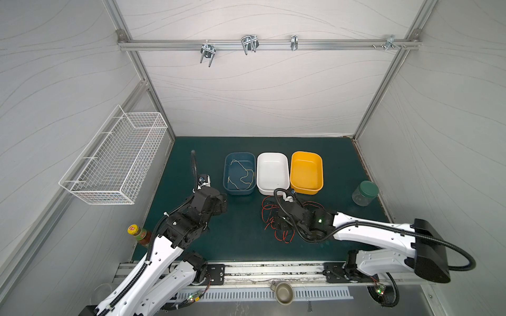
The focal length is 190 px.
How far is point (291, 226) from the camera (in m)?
0.586
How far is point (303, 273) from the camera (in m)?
0.765
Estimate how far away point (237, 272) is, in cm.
76.0
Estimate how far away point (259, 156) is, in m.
1.056
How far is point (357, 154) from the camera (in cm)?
116.6
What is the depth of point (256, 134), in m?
1.254
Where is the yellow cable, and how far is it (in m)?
(246, 170), 1.066 m
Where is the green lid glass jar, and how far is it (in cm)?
(361, 196), 88.2 cm
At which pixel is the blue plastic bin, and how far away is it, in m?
(239, 171), 1.066 m
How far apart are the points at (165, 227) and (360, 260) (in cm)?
61.0
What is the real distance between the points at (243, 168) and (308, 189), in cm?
36.7
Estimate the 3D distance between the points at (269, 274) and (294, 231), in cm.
30.0
